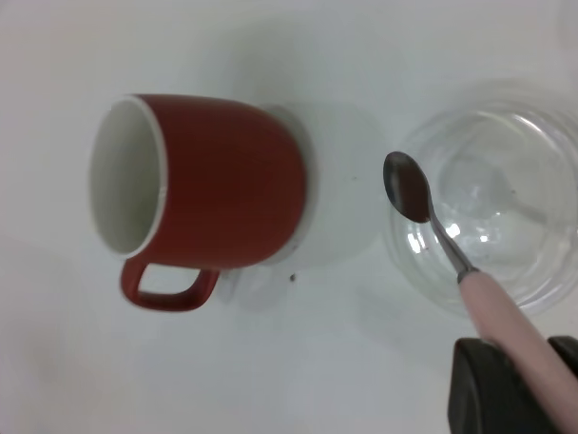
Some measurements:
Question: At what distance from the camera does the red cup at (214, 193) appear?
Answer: 27 centimeters

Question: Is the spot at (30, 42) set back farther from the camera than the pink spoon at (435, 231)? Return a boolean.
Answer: true

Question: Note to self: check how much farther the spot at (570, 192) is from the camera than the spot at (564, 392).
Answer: 10 centimeters

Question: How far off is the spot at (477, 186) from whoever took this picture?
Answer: 24 centimeters

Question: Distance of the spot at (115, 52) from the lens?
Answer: 48 centimeters

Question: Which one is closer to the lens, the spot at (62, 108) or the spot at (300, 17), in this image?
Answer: the spot at (300, 17)

